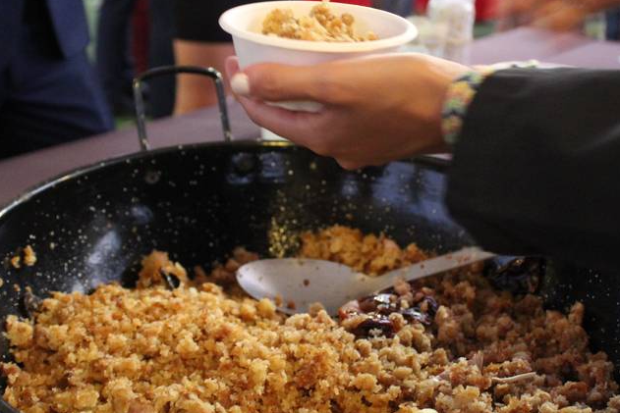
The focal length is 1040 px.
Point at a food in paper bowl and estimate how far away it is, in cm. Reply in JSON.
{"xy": [312, 34], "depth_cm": 62.5}
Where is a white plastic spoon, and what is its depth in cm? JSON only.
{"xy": [335, 280], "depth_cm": 81.1}
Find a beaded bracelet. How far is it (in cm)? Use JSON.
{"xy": [467, 95], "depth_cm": 55.7}
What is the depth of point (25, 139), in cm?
114.7
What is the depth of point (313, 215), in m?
0.868
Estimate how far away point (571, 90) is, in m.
0.539
